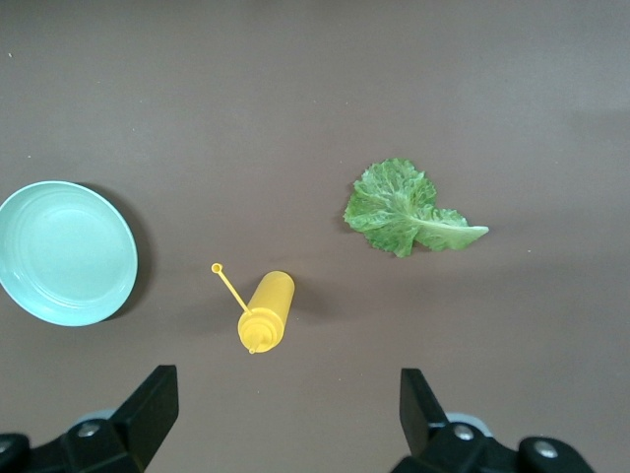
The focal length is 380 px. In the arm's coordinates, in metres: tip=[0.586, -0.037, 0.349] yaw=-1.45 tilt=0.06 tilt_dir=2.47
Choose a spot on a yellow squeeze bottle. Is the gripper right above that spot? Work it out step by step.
Yellow squeeze bottle: pixel (263, 319)
Spot straight below the gripper: (318, 240)
Offset right in the image ≈ -0.051 m
Offset up in the image ≈ -0.055 m
Image right, in the arm's axes = (cos(yaw), sin(yaw)) = (cos(-1.45), sin(-1.45)) = (0.121, -0.993)
Image up, in the arm's axes = (-sin(yaw), cos(yaw)) = (0.993, 0.121)
Move = offset right × image right + offset up × image up = -0.051 × (0.121, -0.993) + (-0.055) × (0.993, 0.121) = (-0.061, 0.044) m
New position = tip + move = (0.586, -0.037) + (-0.061, 0.044) = (0.525, 0.007) m
Distance to move = √((-0.061)² + 0.044²) = 0.075 m
Lined up (within 0.02 m)? 0.075 ≥ 0.02, so no
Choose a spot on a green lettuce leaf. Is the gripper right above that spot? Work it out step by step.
Green lettuce leaf: pixel (390, 207)
Spot straight below the gripper: (318, 240)
Offset right in the image ≈ 0.092 m
Offset up in the image ≈ 0.046 m
Image right, in the arm's axes = (cos(yaw), sin(yaw)) = (cos(-1.45), sin(-1.45)) = (0.121, -0.993)
Image up, in the arm's axes = (-sin(yaw), cos(yaw)) = (0.993, 0.121)
Move = offset right × image right + offset up × image up = 0.092 × (0.121, -0.993) + 0.046 × (0.993, 0.121) = (0.057, -0.086) m
New position = tip + move = (0.586, -0.037) + (0.057, -0.086) = (0.643, -0.123) m
Distance to move = √(0.057² + (-0.086)²) = 0.103 m
Lined up (within 0.02 m)? 0.103 ≥ 0.02, so no
